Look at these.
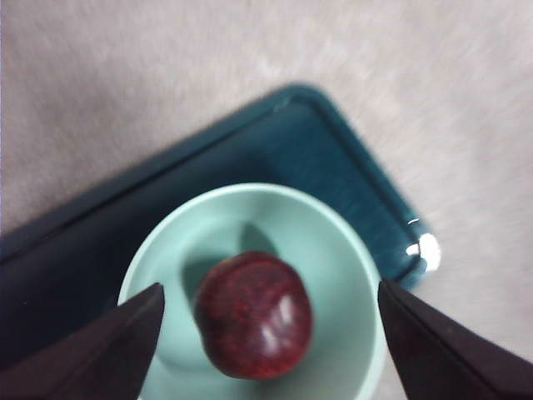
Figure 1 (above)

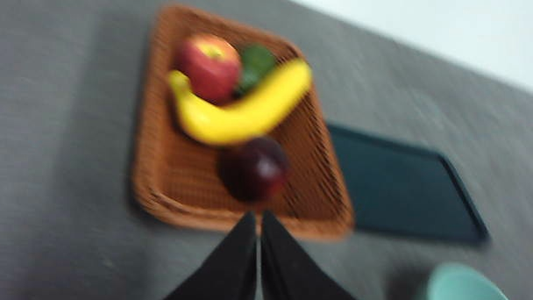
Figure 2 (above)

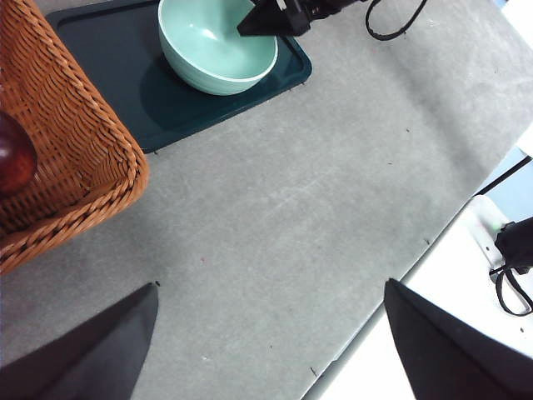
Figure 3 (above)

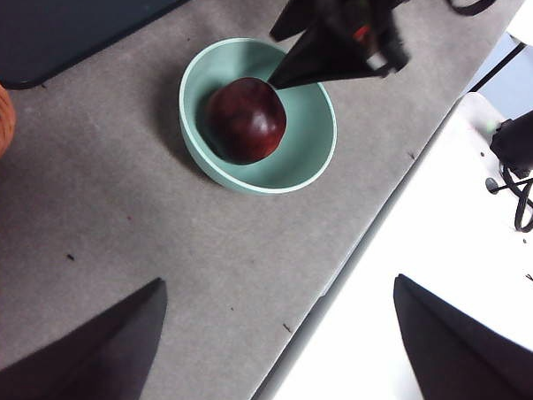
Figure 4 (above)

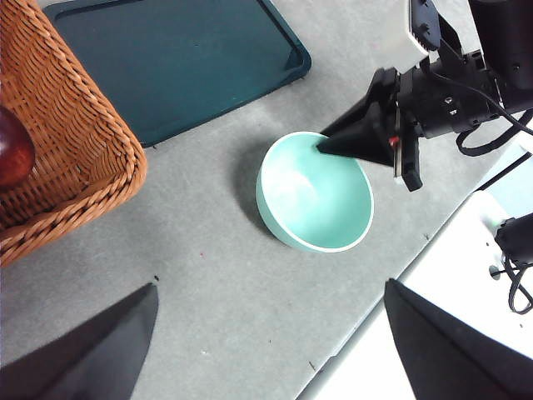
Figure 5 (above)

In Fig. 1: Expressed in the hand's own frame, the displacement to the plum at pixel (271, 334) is 0 cm left, 4 cm down and 3 cm forward.
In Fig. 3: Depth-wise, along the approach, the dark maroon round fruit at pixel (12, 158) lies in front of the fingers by 14 cm.
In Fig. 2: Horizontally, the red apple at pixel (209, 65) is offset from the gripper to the left.
